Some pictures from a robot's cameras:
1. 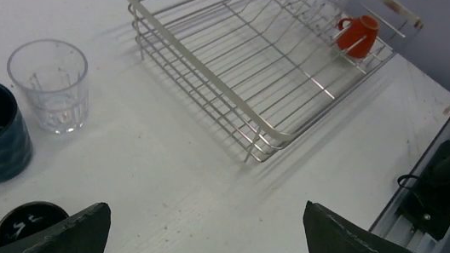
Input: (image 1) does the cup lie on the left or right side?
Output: right
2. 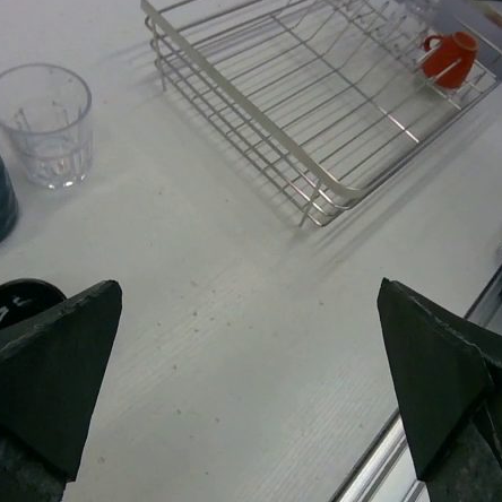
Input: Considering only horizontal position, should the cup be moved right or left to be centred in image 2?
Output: left
